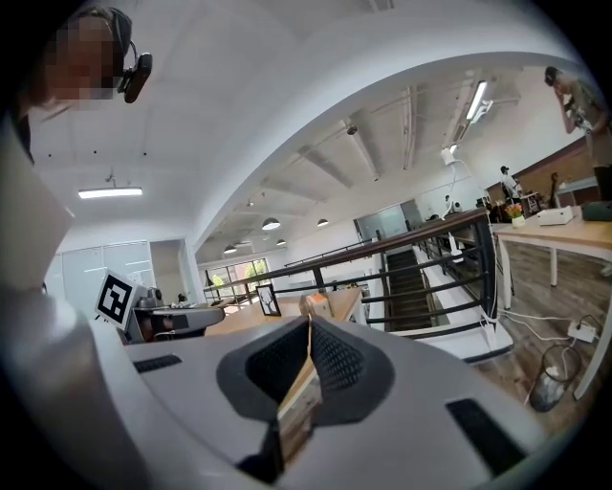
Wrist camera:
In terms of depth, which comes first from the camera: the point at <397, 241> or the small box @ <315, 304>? The small box @ <315, 304>
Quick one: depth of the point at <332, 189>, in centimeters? 644 centimeters
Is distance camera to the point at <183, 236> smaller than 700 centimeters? Yep
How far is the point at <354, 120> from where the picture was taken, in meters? 2.72 meters
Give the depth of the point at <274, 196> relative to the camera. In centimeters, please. 543 centimeters
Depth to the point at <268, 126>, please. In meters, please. 1.41 meters
